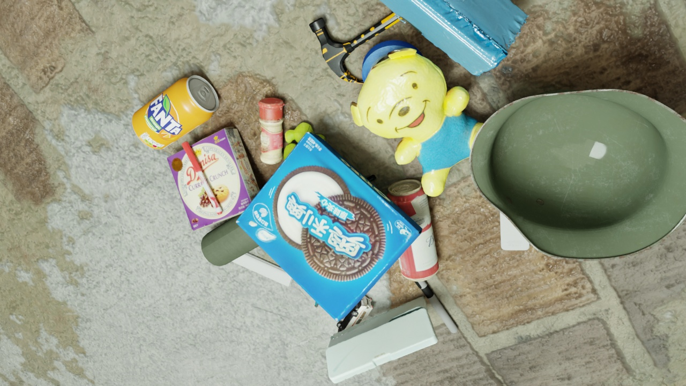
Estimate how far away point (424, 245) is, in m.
0.796
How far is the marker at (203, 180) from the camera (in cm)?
85.7
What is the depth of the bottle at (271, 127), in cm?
83.2
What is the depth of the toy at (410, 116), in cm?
72.1
